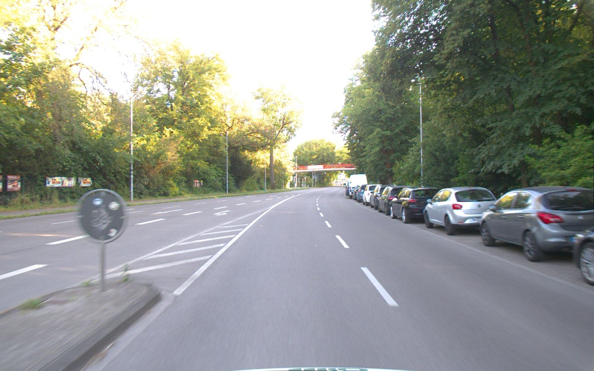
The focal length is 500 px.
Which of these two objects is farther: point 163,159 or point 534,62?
point 163,159

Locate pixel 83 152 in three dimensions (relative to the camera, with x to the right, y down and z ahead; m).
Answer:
(-15.02, -1.97, 34.34)

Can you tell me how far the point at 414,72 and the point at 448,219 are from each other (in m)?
8.87

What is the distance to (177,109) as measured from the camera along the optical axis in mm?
55269

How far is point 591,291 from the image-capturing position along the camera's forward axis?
299 inches

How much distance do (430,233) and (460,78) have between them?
41.0 feet

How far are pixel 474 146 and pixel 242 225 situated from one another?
1357cm

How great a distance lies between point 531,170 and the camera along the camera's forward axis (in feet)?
70.0

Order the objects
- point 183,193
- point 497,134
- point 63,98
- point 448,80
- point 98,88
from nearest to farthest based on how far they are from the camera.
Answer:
point 497,134
point 448,80
point 63,98
point 98,88
point 183,193

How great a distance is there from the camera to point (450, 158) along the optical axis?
110ft

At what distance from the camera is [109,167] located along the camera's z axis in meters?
37.7

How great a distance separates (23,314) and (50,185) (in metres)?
28.6

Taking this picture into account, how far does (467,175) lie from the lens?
86.0ft

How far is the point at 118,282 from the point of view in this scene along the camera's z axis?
7.94m

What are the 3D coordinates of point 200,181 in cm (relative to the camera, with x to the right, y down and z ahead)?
(-1276, -16, 6285)

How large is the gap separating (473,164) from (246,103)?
50.4 metres

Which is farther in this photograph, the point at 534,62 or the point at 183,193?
the point at 183,193

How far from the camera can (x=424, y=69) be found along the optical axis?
889 inches

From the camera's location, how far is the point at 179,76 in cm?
5882

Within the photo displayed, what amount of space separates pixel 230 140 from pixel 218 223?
51818 millimetres

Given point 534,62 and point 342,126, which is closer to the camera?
point 534,62

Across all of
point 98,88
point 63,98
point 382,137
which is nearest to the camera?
point 63,98

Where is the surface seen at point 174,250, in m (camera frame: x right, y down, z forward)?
(-3.02, 1.55, 11.88)
